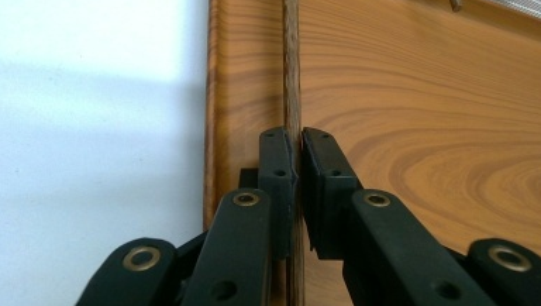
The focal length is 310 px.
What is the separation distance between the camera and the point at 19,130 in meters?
0.090

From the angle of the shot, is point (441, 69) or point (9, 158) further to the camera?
point (441, 69)

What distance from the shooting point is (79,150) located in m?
0.094

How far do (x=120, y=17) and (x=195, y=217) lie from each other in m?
0.080

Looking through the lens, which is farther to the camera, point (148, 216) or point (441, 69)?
point (441, 69)

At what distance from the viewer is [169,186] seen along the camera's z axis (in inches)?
4.01

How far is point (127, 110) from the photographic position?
4.13 inches

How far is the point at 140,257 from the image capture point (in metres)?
0.058

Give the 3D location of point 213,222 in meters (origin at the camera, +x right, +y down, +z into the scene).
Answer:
(-0.012, 0.014, 0.063)

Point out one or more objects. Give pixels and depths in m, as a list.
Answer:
- brown chopstick (292, 69): 0.113 m

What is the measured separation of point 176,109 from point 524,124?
0.199 m

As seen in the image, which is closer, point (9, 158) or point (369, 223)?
point (369, 223)

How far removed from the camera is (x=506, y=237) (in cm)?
14.2

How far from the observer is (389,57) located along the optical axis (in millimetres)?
157

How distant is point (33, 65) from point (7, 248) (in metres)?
0.056

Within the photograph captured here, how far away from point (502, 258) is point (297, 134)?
0.063 meters

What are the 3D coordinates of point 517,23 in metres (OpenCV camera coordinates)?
(0.172, -0.090, 0.210)

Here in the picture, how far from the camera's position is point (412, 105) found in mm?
150
